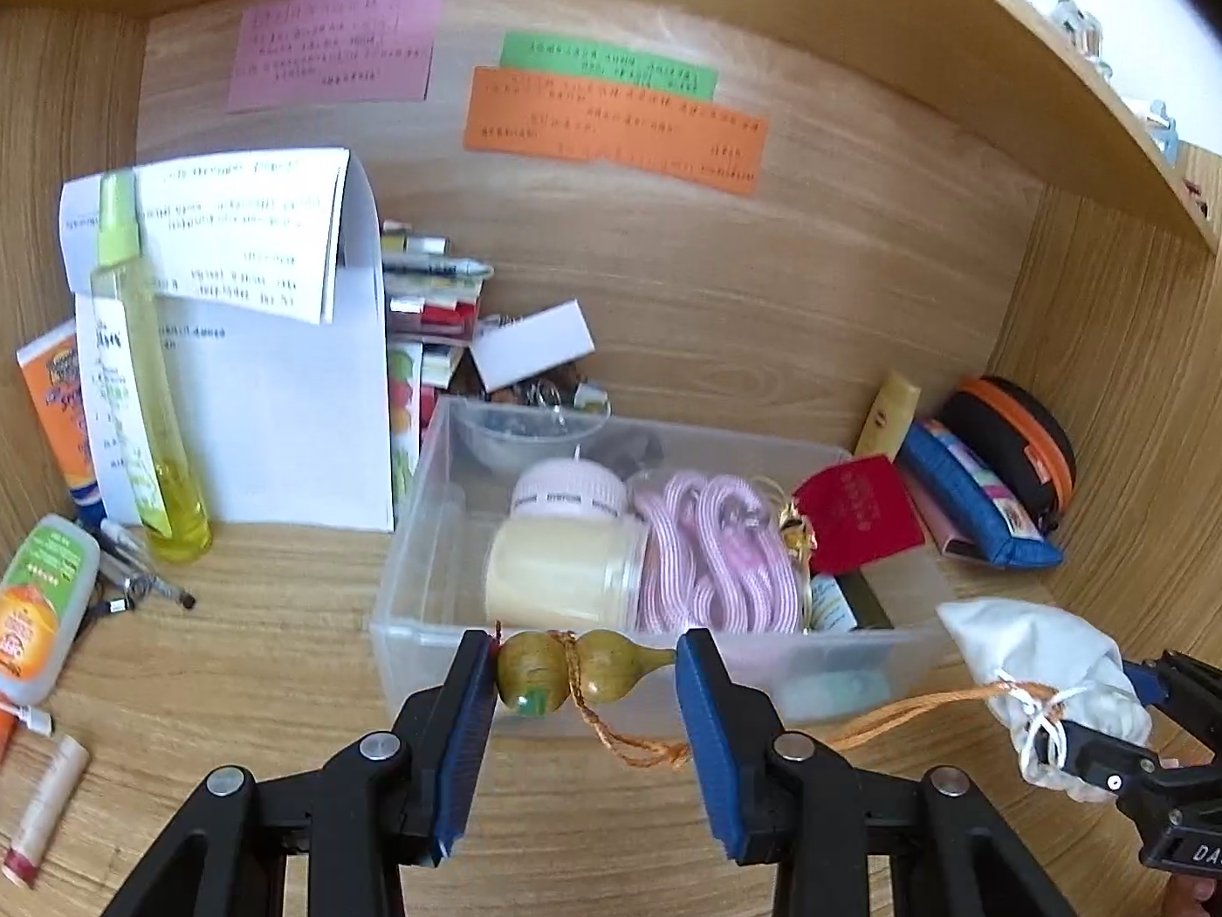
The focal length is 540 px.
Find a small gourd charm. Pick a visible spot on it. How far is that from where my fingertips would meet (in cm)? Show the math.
Where the fingertips would meet: at (590, 652), depth: about 13.1 cm
Small gourd charm: at (532, 660), depth: about 11.3 cm
Forward = object depth - fingertip depth = 11.3 - 13.1 = -1.8 cm
Right of the fingertips: about -1.2 cm
Down from the fingertips: about -0.3 cm
Distance = sqrt(forward^2 + right^2 + down^2) = sqrt((-1.8)^2 + (-1.2)^2 + (-0.3)^2) = 2.2 cm
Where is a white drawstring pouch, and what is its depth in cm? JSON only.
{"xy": [1007, 640], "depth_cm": 14.6}
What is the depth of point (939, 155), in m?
0.31
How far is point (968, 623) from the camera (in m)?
0.16
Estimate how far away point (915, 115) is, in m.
0.29
